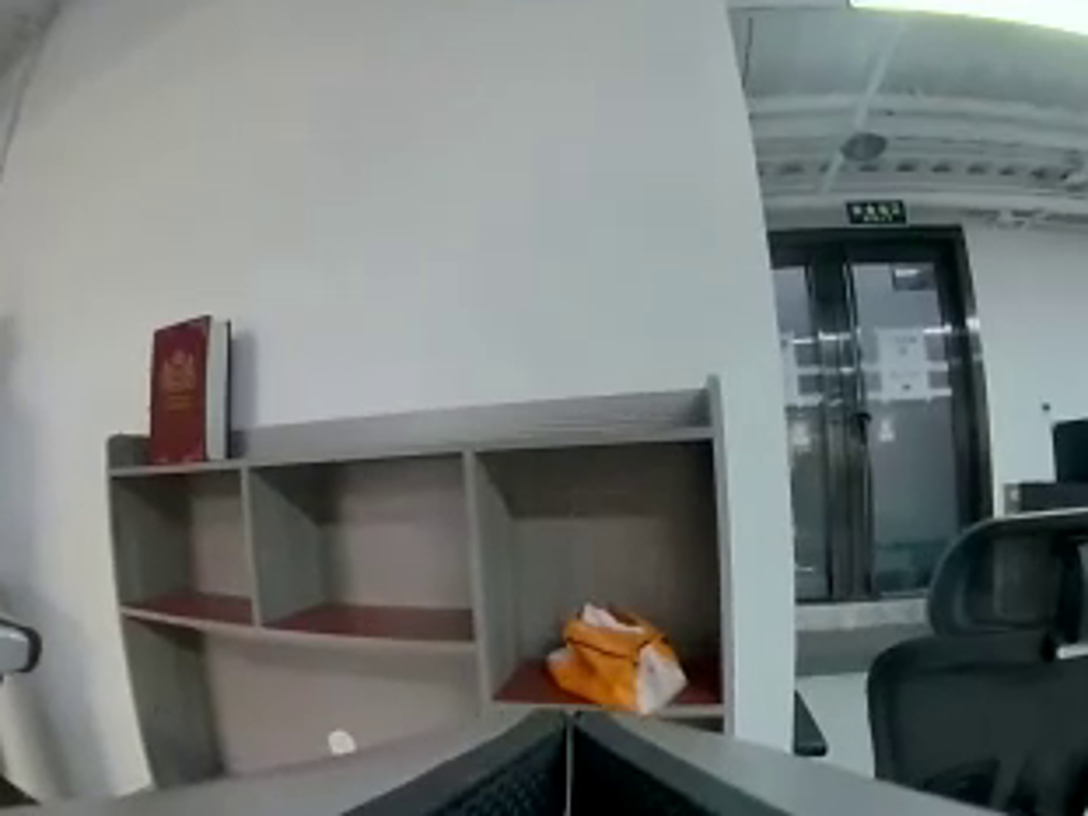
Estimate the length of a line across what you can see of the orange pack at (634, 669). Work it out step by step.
Real size: about 13.8 cm
Edges: (562, 645), (684, 686)
Size in the image = sqrt((684 - 562)^2 + (686 - 645)^2) = 129 px
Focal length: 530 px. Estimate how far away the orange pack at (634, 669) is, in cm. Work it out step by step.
Distance from the camera = focal length * real size / size in the image = 530 * 13.8 / 129 = 56.7 cm
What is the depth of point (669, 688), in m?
0.519
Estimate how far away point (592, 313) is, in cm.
65.2
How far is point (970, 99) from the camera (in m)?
1.816
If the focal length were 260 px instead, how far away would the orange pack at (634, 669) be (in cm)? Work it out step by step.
Distance from the camera = focal length * real size / size in the image = 260 * 13.8 / 129 = 27.8 cm
